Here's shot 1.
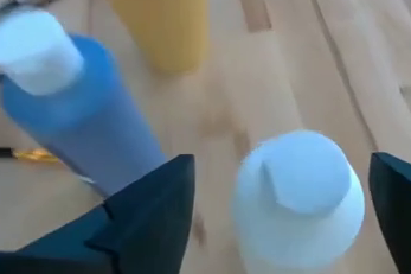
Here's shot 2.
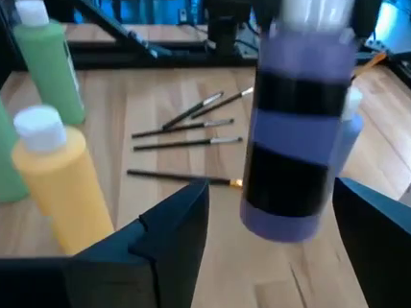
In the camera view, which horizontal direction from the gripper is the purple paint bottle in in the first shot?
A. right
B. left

B

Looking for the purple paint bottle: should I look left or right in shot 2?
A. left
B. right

B

